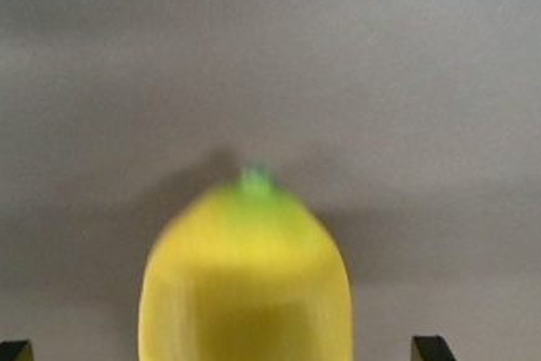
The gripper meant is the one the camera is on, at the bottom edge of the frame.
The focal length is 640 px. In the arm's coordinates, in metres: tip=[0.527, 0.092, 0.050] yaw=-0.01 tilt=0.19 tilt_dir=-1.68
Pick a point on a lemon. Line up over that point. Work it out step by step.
Lemon: pixel (244, 322)
Where the gripper would land: (224, 346)
Error right in the image ≈ 0.006 m
Error up in the image ≈ 0.012 m
Image right, in the arm's axes = (cos(yaw), sin(yaw)) = (cos(-0.01), sin(-0.01)) = (1.000, -0.010)
Image up, in the arm's axes = (-sin(yaw), cos(yaw)) = (0.010, 1.000)
Move = error right · image right + error up · image up = 0.006 · (1.000, -0.010) + 0.012 · (0.010, 1.000) = (0.006, 0.012) m
Target = tip + move = (0.527, 0.092) + (0.006, 0.012) = (0.533, 0.104) m
Length of the move = √(0.006² + 0.012²) = 0.013 m
Lined up already (within 0.02 m)? 0.013 < 0.02, so yes
